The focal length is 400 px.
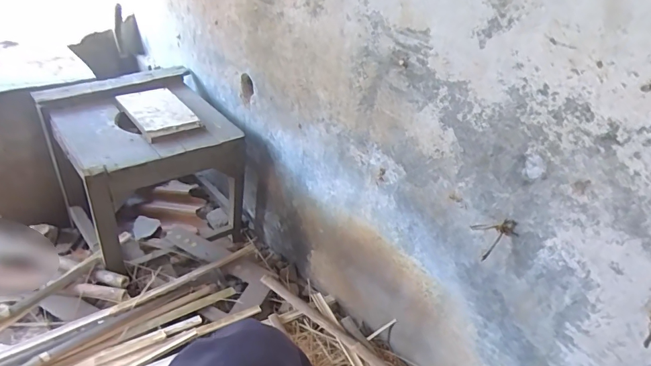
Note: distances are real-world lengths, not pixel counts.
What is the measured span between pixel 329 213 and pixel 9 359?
0.82 meters

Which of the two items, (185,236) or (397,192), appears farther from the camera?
(185,236)

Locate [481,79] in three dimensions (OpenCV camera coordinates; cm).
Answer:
(25.7, -17.0, 66.3)

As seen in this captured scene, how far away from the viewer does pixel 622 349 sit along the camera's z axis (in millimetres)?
650

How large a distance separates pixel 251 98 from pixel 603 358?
101.3 centimetres

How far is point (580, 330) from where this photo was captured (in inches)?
27.28

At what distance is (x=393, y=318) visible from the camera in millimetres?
1057

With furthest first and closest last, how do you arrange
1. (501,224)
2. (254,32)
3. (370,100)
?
(254,32) > (370,100) > (501,224)

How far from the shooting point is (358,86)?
868 mm

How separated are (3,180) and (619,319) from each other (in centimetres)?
157.2

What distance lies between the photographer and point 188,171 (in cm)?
109.3

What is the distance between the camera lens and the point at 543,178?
648 mm

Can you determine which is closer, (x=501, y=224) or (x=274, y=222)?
(x=501, y=224)

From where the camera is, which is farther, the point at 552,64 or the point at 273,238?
the point at 273,238

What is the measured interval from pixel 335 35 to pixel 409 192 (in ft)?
1.24

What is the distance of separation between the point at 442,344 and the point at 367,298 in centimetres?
23.6

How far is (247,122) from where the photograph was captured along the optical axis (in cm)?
124.7

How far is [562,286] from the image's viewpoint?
0.69 meters

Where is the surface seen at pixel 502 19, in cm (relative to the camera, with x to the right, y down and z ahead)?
(26.8, -24.9, 61.1)

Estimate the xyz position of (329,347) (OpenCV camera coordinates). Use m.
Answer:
(0.010, 0.443, 1.085)

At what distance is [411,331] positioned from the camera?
1025mm

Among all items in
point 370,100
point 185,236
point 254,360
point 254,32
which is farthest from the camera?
point 185,236

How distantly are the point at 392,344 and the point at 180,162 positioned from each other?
744mm
